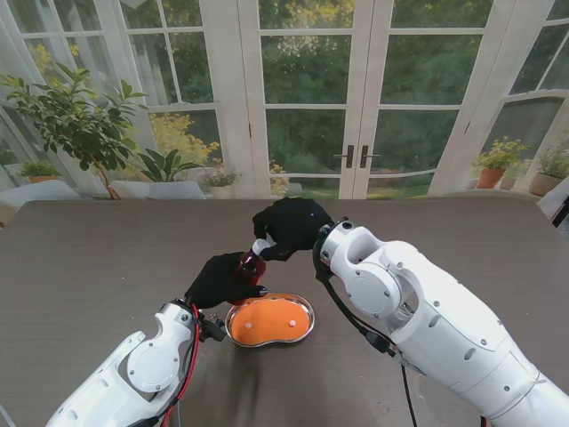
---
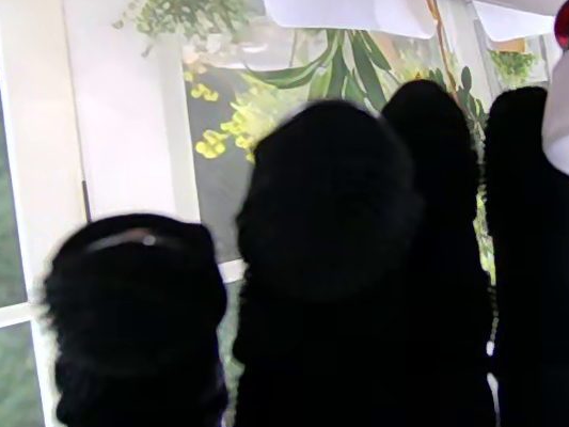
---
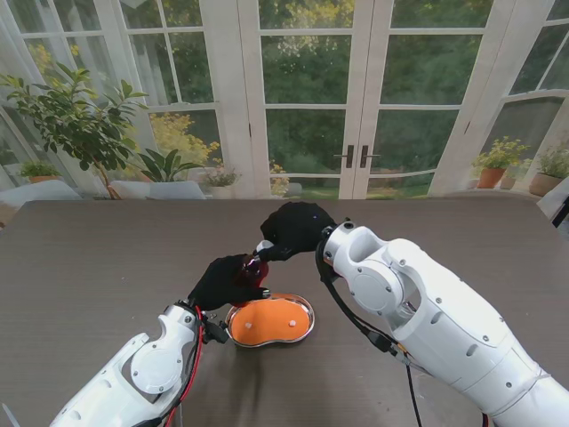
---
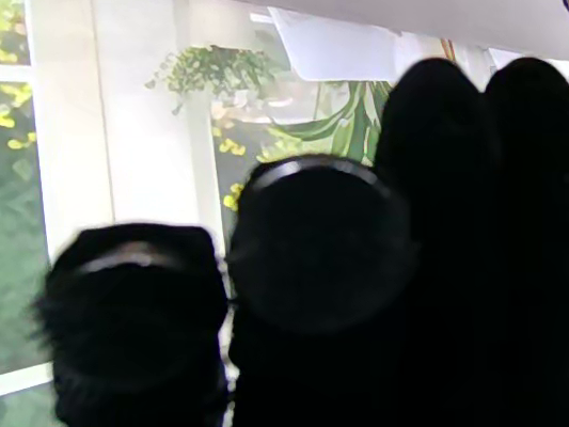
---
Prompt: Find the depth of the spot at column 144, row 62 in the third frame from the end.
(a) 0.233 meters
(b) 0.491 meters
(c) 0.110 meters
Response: b

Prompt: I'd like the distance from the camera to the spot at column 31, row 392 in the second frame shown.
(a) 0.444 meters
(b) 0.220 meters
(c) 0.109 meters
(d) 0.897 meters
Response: a

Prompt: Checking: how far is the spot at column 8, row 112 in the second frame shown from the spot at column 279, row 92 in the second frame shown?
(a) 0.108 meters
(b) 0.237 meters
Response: b

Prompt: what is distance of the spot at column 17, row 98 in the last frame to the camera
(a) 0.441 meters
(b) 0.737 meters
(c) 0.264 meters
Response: a

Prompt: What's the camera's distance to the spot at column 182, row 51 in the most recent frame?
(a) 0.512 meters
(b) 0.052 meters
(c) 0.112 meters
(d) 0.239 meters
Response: a

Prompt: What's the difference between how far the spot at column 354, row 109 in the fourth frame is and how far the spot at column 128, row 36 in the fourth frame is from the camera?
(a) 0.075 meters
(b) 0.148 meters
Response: b

